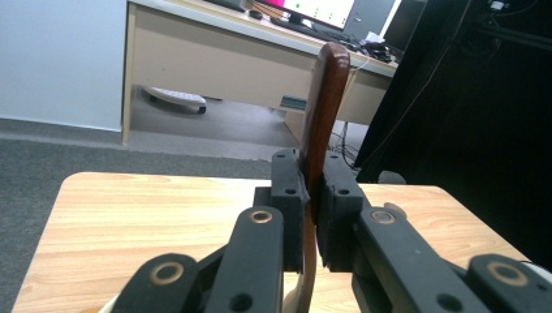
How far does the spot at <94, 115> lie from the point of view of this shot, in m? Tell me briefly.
Maybe 1.32 metres.

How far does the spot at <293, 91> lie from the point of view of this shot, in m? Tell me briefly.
Maybe 1.61 metres.

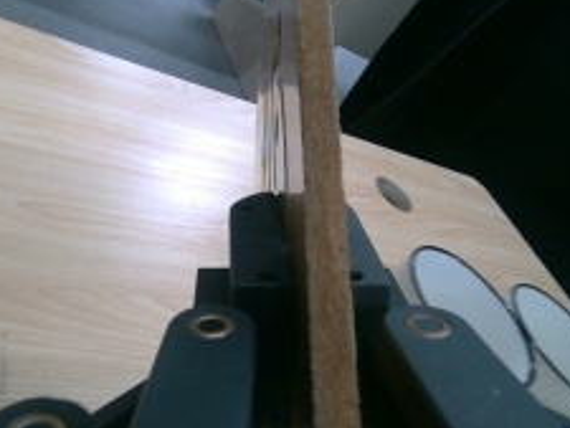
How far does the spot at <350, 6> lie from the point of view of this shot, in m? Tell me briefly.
Maybe 1.74 metres.

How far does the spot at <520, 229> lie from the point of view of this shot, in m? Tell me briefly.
Maybe 1.53 metres.

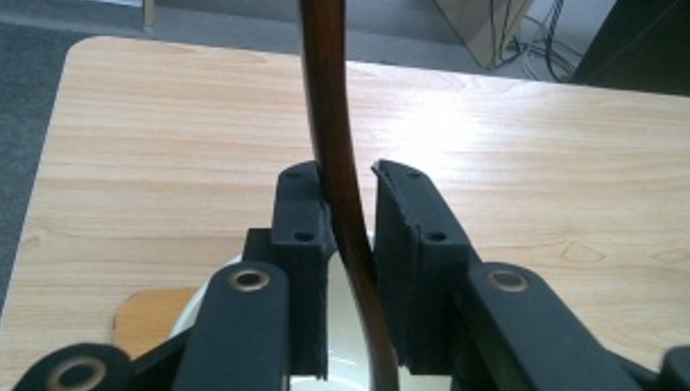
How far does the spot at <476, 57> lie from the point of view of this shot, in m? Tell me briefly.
Maybe 1.80 metres.

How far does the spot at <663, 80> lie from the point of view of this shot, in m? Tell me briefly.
Maybe 1.49 metres.

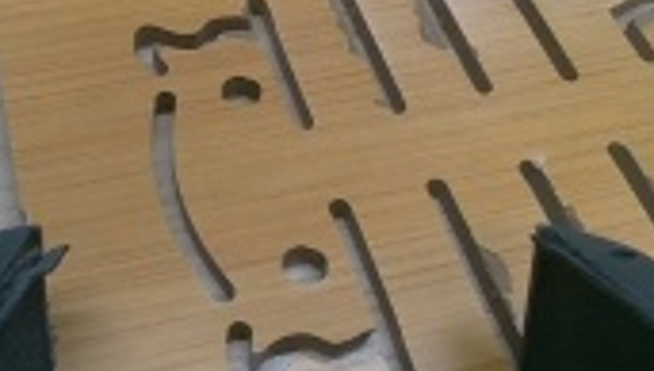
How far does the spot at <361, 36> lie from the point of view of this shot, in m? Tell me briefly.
Maybe 0.14 metres.

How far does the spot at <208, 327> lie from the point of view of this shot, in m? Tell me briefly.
Maybe 0.11 metres.

